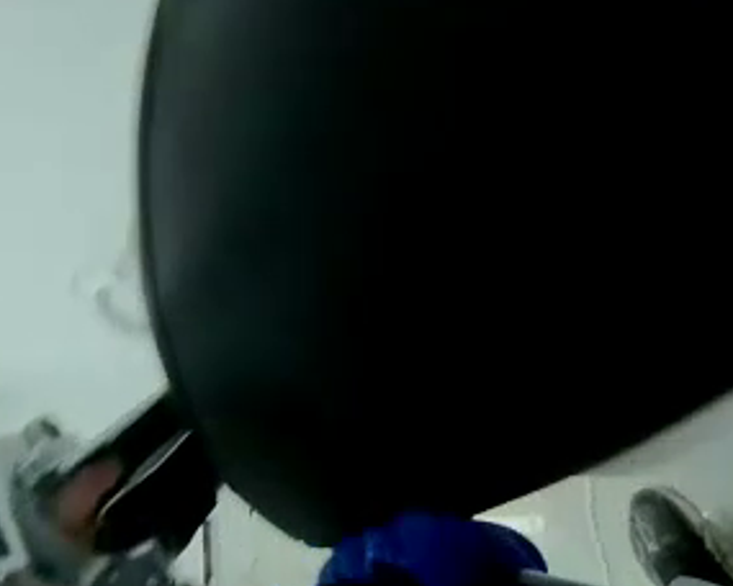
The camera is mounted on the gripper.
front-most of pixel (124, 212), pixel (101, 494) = pixel (101, 494)
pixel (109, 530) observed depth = 185mm
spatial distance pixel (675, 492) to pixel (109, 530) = 667mm
